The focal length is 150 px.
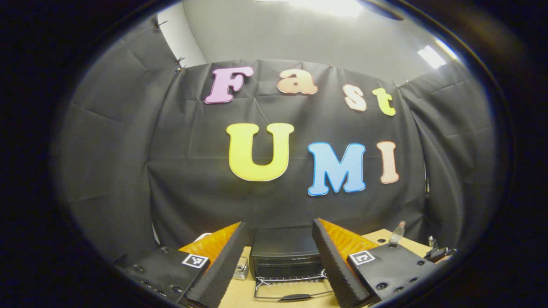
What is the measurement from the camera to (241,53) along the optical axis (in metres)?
2.03

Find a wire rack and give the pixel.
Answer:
[290, 279]

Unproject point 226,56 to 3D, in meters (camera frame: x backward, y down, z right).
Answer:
(-2.097, -2.112, -0.906)

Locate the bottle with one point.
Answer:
[398, 231]

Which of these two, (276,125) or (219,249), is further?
(276,125)

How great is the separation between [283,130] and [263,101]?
0.845 feet

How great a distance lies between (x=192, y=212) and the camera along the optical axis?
0.68 metres

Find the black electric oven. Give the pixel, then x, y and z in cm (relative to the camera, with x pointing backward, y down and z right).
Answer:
(284, 253), at (-37.2, 36.7, 3.4)

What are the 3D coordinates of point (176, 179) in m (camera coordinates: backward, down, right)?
(-0.687, 0.160, -0.556)

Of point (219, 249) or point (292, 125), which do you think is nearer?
point (219, 249)

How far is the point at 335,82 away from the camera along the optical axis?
886mm

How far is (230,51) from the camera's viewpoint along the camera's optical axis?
2.00m

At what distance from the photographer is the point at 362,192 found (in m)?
0.73

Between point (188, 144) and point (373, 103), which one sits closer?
point (188, 144)

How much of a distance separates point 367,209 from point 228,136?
968 mm

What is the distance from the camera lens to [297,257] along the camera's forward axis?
0.35 m

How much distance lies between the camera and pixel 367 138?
807 millimetres

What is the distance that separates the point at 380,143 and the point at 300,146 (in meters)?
0.57

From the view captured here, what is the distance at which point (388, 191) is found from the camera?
72.8 cm

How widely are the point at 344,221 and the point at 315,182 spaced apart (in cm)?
34.0
